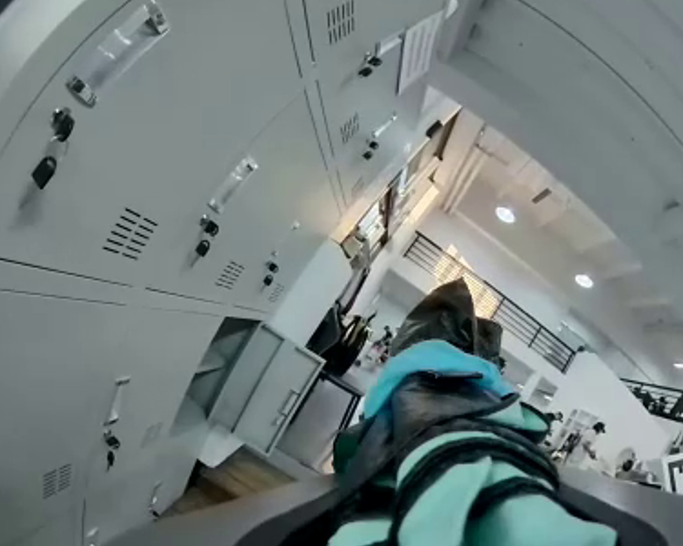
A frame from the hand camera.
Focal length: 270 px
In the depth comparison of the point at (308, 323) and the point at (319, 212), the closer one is the point at (319, 212).
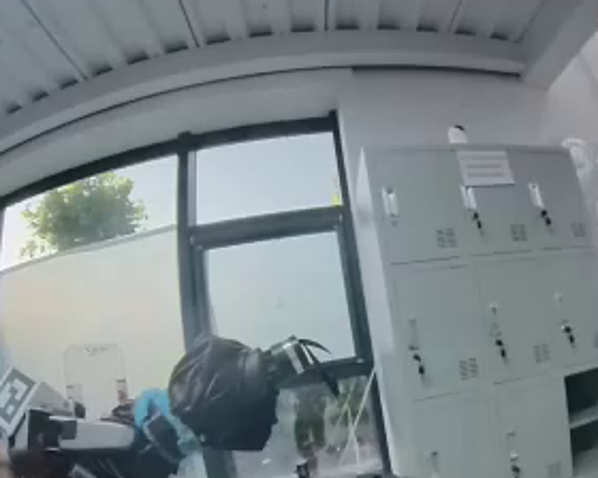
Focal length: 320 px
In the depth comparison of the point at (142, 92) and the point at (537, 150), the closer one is the point at (537, 150).
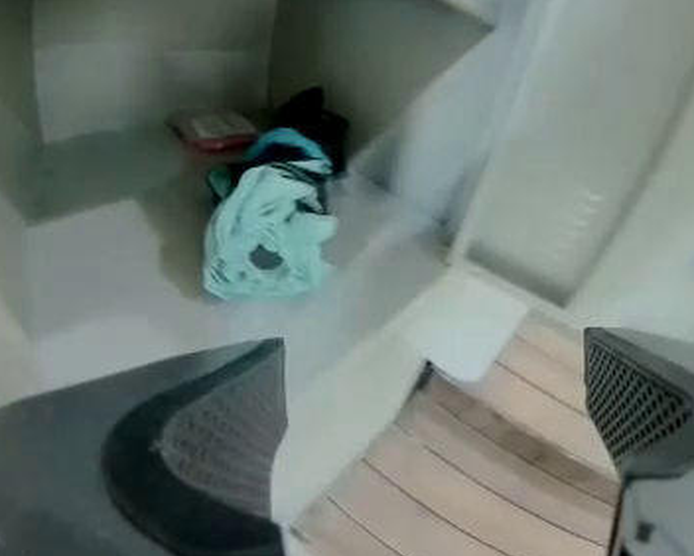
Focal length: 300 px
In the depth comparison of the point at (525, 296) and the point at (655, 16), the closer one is the point at (655, 16).
